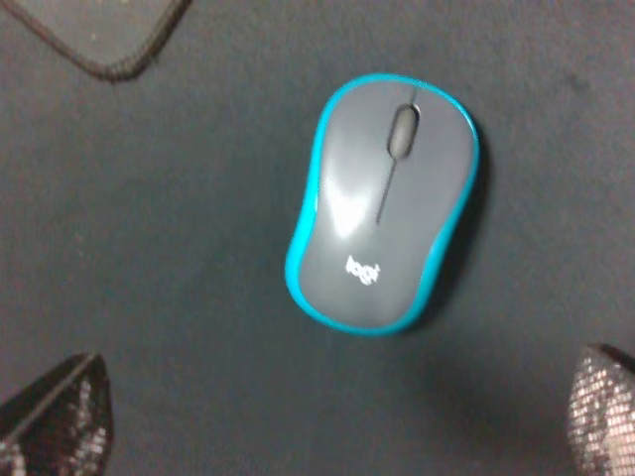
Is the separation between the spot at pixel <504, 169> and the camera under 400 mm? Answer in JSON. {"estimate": true}
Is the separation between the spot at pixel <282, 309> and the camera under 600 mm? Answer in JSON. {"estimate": true}
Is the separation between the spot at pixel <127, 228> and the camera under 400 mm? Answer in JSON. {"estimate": true}
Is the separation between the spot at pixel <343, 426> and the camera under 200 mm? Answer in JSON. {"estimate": false}
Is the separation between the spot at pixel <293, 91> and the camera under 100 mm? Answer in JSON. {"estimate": false}
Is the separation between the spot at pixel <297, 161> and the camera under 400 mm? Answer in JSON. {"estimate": true}
